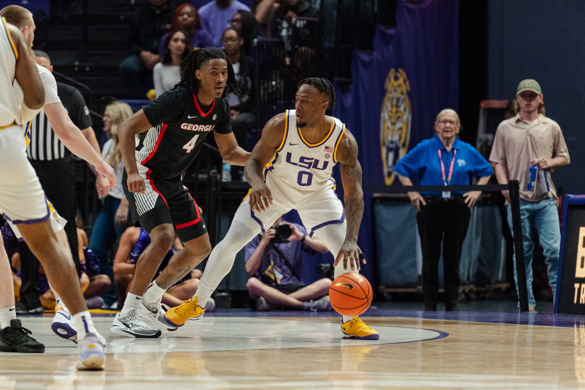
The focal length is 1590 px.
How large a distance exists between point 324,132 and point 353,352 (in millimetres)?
2224

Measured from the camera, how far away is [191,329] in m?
12.0

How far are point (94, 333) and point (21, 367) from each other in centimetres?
41

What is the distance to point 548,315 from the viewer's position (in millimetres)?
15078

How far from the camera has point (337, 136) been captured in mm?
10680

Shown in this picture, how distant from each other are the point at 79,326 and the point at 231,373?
81 cm

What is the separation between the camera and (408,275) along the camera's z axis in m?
19.4

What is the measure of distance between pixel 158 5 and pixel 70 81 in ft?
7.35

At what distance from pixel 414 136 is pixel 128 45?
645 cm

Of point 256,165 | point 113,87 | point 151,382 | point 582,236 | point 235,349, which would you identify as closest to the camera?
point 151,382

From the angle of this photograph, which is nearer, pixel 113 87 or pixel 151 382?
pixel 151 382

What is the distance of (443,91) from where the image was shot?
21.9m

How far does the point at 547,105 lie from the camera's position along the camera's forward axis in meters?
21.8

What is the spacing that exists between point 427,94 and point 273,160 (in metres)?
10.2

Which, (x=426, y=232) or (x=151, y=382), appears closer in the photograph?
(x=151, y=382)

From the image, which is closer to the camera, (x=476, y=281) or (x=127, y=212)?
(x=127, y=212)

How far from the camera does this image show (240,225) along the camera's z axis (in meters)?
10.8

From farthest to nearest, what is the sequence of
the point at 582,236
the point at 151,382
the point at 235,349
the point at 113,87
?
1. the point at 113,87
2. the point at 582,236
3. the point at 235,349
4. the point at 151,382

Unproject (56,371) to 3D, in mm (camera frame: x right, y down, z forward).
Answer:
(-1074, 803, 7238)

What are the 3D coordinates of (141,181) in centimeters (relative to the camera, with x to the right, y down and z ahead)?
(-97, -9, 1023)

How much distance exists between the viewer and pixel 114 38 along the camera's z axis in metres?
27.0

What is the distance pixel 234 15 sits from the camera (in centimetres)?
2170

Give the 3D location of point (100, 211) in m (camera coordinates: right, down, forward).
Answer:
(-2.21, 0.19, 18.31)
